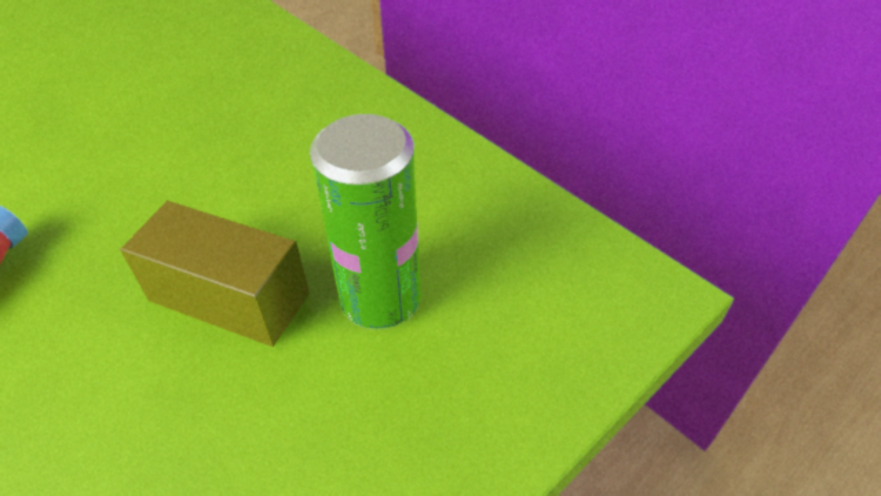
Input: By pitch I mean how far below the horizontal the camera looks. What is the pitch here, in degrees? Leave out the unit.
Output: 49
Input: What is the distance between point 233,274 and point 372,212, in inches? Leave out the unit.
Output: 4
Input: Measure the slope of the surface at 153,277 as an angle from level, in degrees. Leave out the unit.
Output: 90
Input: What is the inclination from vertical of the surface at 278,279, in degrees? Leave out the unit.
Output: 1
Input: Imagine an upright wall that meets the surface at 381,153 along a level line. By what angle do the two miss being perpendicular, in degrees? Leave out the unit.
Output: 0
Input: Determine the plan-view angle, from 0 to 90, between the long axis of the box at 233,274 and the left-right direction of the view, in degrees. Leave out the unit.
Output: 22
